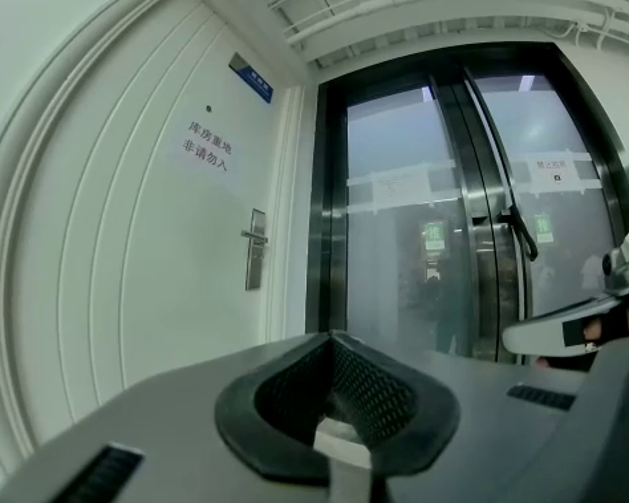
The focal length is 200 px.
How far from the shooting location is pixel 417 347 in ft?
2.853

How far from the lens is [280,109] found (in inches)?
37.49

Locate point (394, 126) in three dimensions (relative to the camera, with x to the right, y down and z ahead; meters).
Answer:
(0.504, -0.786, 1.070)

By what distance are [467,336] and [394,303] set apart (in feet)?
1.262

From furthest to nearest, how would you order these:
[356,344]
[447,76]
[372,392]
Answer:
[447,76] > [356,344] > [372,392]

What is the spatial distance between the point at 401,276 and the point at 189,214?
0.951 meters

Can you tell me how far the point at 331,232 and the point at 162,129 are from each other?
94.7 centimetres

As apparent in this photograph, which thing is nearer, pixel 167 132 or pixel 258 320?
pixel 167 132

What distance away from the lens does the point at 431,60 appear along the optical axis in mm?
875

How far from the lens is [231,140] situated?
700 millimetres

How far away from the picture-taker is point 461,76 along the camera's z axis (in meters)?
0.833

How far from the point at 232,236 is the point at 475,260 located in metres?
1.040

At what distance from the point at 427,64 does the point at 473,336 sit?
1.678m

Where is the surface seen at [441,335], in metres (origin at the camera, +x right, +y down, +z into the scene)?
(0.590, 0.405, 0.817)

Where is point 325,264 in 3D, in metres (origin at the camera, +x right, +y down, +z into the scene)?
(0.063, 0.075, 1.126)

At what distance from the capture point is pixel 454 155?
33.44 inches

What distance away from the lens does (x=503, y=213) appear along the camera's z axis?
679 mm

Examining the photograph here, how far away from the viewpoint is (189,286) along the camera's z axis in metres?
0.573

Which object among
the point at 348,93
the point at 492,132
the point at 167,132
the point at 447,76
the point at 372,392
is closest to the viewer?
the point at 372,392

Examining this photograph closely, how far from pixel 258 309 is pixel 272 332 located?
0.118 metres

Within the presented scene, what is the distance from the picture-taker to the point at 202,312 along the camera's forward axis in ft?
1.989

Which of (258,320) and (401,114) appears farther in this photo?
(401,114)

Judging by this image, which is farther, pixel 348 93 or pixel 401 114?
pixel 348 93
